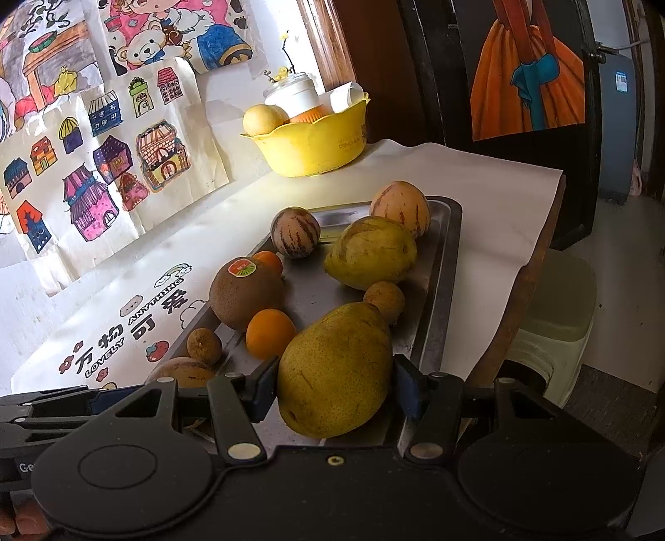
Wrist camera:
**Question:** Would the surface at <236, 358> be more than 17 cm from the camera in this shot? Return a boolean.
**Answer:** true

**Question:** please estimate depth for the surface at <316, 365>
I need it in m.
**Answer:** 0.114 m from the camera.

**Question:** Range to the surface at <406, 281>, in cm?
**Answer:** The surface at <406, 281> sits about 22.3 cm away.

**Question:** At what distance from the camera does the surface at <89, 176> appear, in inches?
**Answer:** 12.9 in, roughly.

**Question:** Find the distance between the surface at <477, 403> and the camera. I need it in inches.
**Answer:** 3.2 in from the camera.

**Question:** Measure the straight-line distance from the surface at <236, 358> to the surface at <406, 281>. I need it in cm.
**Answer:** Roughly 13.8 cm.

